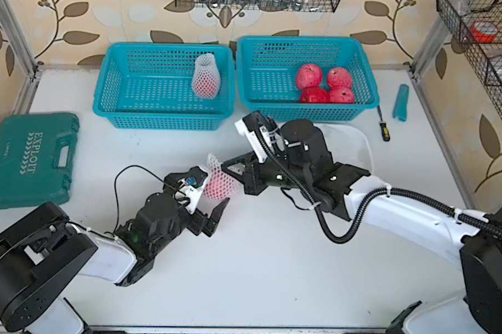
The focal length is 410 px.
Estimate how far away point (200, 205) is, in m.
0.782
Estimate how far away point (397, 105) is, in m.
1.127
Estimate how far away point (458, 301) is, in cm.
53.0
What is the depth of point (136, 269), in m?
0.682
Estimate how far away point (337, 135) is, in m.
1.025
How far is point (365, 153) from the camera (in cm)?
96.7
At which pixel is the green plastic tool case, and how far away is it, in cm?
(32, 164), 96.3 cm
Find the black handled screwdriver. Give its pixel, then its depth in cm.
(386, 135), 105.9 cm
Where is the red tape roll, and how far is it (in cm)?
(484, 32), 82.4 cm
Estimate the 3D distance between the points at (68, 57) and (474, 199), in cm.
117.5
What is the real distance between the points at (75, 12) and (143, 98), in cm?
30.0
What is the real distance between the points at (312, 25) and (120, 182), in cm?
71.4
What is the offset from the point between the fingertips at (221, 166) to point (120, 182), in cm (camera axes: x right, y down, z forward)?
-19.3, 1.9, -7.2
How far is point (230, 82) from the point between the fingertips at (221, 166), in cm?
29.9
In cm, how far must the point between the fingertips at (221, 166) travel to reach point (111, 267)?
30.7
